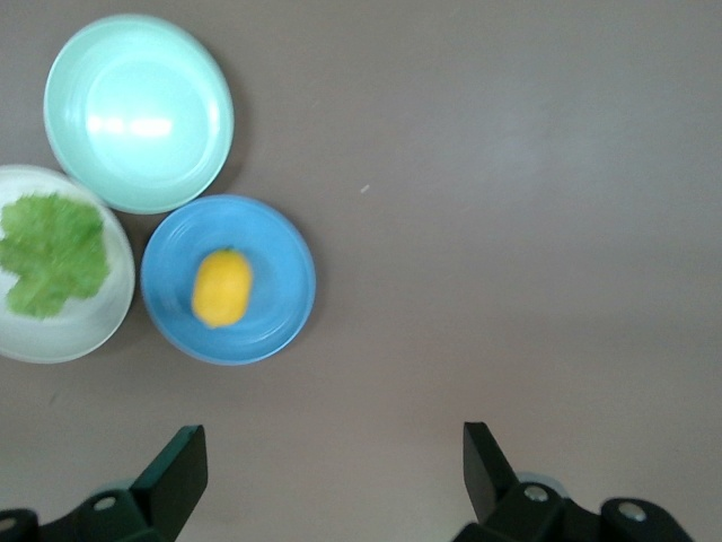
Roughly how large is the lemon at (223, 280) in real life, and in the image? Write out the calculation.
Real size ≈ 8.4 cm
Edges: (215, 326), (229, 250)
Size in pixels = √((229 - 215)² + (326 - 250)²) = 77 px
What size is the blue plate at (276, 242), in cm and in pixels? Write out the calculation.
Real size ≈ 19.9 cm
Edges: (141, 280), (316, 280)
Size in pixels = 316 - 141 = 175 px
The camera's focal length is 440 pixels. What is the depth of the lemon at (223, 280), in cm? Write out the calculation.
Distance from the camera = focal length × real size / size in pixels = 440 × 8.4 / 77 = 48.0 cm
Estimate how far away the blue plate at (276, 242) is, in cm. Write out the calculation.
Distance from the camera = focal length × real size / size in pixels = 440 × 19.9 / 175 = 50.0 cm
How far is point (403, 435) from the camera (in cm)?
56.6
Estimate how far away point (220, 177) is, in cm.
49.5
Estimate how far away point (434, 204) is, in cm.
50.3
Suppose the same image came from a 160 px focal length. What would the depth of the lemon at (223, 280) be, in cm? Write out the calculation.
Distance from the camera = focal length × real size / size in pixels = 160 × 8.4 / 77 = 17.5 cm
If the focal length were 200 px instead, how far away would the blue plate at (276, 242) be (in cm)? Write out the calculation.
Distance from the camera = focal length × real size / size in pixels = 200 × 19.9 / 175 = 22.7 cm
